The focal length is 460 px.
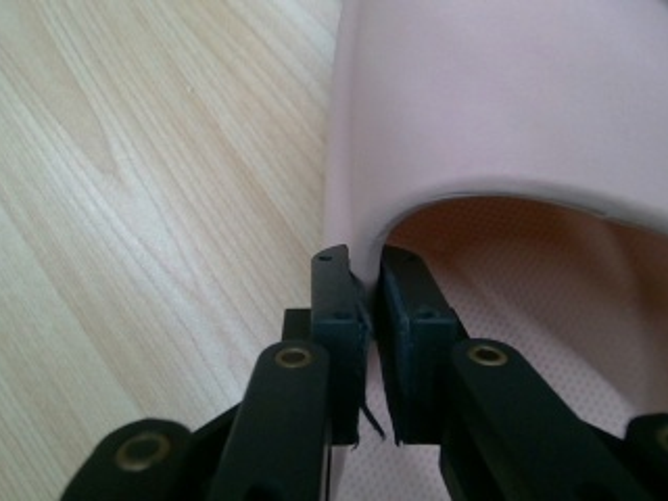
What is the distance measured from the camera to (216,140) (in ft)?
0.508

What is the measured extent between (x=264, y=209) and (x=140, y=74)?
0.218ft

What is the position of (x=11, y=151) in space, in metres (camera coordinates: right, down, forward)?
(-0.114, -0.035, 0.158)

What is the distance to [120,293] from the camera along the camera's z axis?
15.1 centimetres

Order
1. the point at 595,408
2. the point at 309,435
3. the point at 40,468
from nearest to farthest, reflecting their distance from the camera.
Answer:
1. the point at 309,435
2. the point at 595,408
3. the point at 40,468

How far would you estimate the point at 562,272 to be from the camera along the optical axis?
0.128 meters

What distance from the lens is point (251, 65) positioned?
15.7cm

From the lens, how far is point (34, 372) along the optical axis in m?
0.150

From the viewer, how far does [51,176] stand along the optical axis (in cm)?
15.6

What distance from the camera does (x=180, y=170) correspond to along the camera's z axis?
0.506 feet

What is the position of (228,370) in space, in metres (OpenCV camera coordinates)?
(-0.034, 0.039, 0.147)

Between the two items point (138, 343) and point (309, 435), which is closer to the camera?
point (309, 435)

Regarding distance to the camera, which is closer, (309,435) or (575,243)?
(309,435)

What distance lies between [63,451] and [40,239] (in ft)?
0.235

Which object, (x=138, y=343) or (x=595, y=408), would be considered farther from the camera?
(x=138, y=343)

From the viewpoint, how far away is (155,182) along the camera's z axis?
154 millimetres

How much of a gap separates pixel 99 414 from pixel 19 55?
131mm

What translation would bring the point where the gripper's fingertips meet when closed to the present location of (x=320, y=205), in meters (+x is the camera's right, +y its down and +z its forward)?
(-0.012, -0.021, 0.039)

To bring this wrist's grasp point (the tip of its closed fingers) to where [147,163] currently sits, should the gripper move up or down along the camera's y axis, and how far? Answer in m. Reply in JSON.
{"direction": "up", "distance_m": 0.036}

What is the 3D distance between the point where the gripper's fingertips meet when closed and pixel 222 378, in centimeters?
6.6

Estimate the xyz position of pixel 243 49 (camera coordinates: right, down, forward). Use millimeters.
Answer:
(-32, -71, 158)

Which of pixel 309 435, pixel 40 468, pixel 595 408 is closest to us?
pixel 309 435

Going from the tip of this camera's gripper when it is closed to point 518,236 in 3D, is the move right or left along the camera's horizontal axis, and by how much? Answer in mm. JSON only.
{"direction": "right", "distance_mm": 46}

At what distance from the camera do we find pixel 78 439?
0.482 ft

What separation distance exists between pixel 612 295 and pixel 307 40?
124mm

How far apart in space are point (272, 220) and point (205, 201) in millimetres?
24

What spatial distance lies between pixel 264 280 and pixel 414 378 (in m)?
0.083
